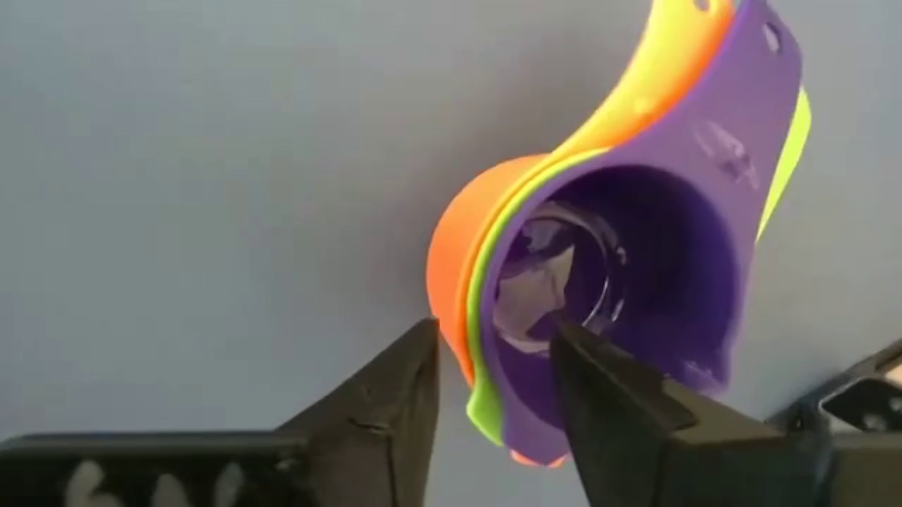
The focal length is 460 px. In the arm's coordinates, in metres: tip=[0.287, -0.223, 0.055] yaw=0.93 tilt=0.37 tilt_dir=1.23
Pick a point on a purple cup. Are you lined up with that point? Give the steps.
Purple cup: pixel (674, 188)
Going straight down, the gripper lands at: (421, 268)
Gap right in the picture ≈ 0.041 m
Gap up in the picture ≈ 0.035 m
Picture right, in the arm's axes = (cos(yaw), sin(yaw)) = (cos(0.93), sin(0.93)) = (0.598, 0.802)
Picture up, in the arm's axes = (-sin(yaw), cos(yaw)) = (-0.802, 0.598)
Move = gap right · picture right + gap up · picture up = 0.041 · (0.598, 0.802) + 0.035 · (-0.802, 0.598) = (-0.004, 0.054) m
Target = tip + move = (0.287, -0.223) + (-0.004, 0.054) = (0.283, -0.169) m
Length of the move = √((-0.004)² + 0.054²) = 0.054 m
Lined up (within 0.02 m)? 0.054 ≥ 0.02, so no
